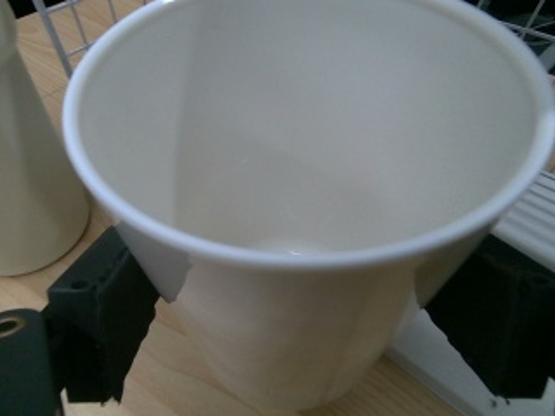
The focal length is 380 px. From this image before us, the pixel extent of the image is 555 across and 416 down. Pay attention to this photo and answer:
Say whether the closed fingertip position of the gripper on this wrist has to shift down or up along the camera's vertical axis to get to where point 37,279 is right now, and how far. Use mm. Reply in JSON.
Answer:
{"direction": "down", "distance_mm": 32}

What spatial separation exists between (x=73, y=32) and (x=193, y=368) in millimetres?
355

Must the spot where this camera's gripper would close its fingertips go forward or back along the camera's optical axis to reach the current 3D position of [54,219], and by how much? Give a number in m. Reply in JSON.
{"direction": "forward", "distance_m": 0.074}

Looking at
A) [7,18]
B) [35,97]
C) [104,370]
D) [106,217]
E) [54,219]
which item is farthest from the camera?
[106,217]

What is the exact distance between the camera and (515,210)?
0.216m

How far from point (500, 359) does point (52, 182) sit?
7.46 inches

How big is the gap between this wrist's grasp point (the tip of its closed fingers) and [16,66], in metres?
0.127

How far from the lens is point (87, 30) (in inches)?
14.28

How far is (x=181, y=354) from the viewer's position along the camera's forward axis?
0.573 feet

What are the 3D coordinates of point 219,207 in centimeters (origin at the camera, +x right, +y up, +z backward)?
(-1.6, 0.0, -10.2)

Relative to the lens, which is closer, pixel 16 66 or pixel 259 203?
pixel 259 203

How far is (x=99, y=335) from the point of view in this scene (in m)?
0.062

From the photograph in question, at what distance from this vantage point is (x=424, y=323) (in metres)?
0.171

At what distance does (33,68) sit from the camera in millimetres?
320

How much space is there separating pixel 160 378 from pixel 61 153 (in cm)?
12.0

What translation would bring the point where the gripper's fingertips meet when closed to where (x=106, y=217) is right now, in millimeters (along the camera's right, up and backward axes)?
(-106, 1, -110)

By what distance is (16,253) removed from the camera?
0.594ft

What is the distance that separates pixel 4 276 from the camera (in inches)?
7.62

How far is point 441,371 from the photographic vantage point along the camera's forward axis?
159 mm

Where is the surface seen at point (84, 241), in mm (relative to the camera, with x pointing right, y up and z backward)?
(-112, -20, -211)

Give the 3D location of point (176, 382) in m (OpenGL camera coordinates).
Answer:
(-0.046, -0.079, -0.167)

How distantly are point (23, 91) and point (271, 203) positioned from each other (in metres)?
0.119

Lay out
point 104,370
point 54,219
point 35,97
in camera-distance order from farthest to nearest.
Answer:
point 54,219 → point 35,97 → point 104,370

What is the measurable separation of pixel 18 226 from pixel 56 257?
0.034 metres

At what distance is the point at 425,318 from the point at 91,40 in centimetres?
36.9

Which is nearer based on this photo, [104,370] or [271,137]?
[104,370]

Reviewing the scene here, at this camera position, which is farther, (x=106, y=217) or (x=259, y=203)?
(x=106, y=217)
